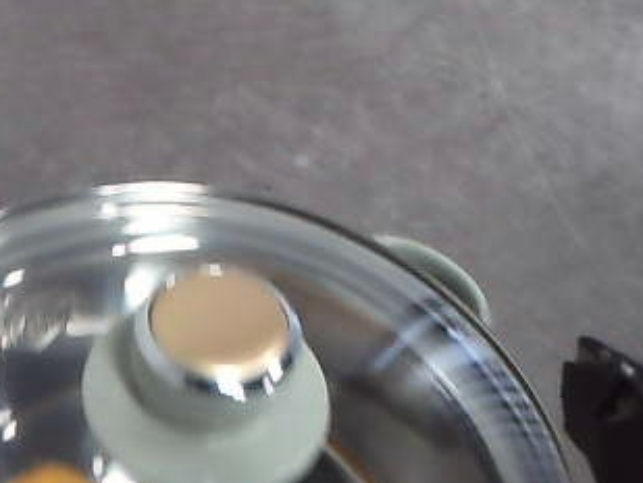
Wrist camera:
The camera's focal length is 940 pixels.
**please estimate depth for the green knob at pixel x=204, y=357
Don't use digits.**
twenty-five centimetres

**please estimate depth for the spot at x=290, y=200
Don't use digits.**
sixty-one centimetres

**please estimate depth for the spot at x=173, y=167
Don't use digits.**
sixty-one centimetres

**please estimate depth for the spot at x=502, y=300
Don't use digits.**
fifty-eight centimetres

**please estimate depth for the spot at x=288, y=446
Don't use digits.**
twenty-seven centimetres

